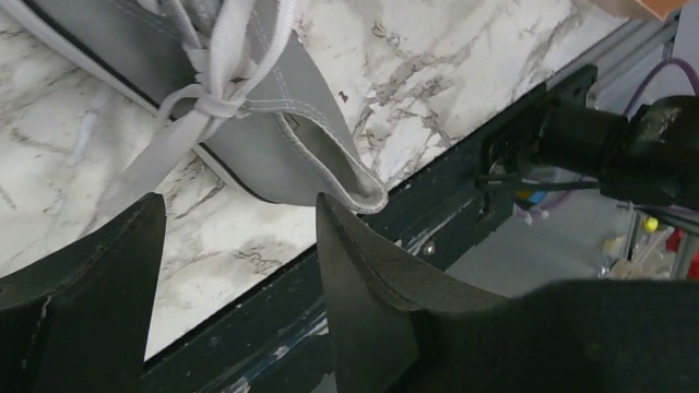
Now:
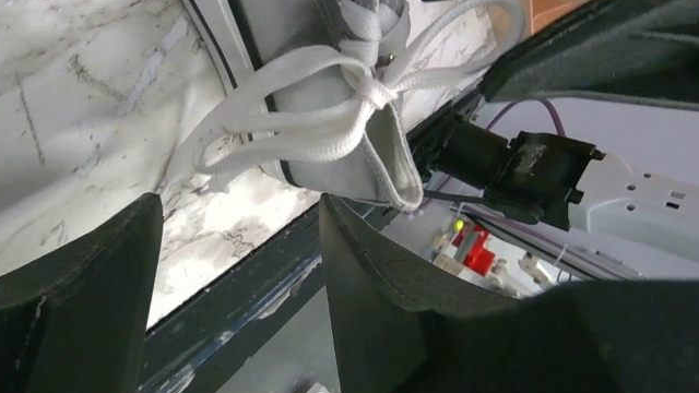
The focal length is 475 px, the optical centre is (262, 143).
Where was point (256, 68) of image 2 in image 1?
[157, 109]
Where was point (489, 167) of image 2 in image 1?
[602, 149]
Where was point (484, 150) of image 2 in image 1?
[591, 131]
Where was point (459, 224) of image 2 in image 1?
[651, 223]
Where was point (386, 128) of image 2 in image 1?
[322, 136]
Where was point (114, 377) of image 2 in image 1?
on the gripper
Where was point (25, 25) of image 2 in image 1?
out of view
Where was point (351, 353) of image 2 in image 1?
on the gripper
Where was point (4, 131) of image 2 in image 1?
out of view
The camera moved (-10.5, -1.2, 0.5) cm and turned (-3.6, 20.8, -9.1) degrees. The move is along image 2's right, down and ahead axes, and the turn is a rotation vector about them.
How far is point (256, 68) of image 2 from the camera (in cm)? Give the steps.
Match in image 1: (157, 109)
Lens distortion: small
Corrected for the turn = (157, 109) rotated by (3.6, -20.8, 9.1) degrees = (-40, 36)
Parallax in x = -40 - 256 = -296 px
Pixels from centre = -40 - 262 = -302 px
Depth = (focal length * move right - pixels from centre * move ahead) / parallax = (475 * (-10.5) - (-302) * 0.5) / (-296) = (-4987.5 - (-151)) / (-296) = -4836.5 / (-296) = 16.3 cm
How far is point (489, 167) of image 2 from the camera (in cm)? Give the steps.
Match in image 1: (602, 149)
Lens distortion: small
Corrected for the turn = (602, 149) rotated by (3.6, -20.8, 9.1) degrees = (386, 153)
Parallax in x = 386 - 489 = -103 px
Pixels from centre = 386 - 262 = 124 px
Depth = (focal length * move right - pixels from centre * move ahead) / parallax = (475 * (-10.5) - 124 * 0.5) / (-103) = (-4987.5 - 62) / (-103) = -5049.5 / (-103) = 49.0 cm
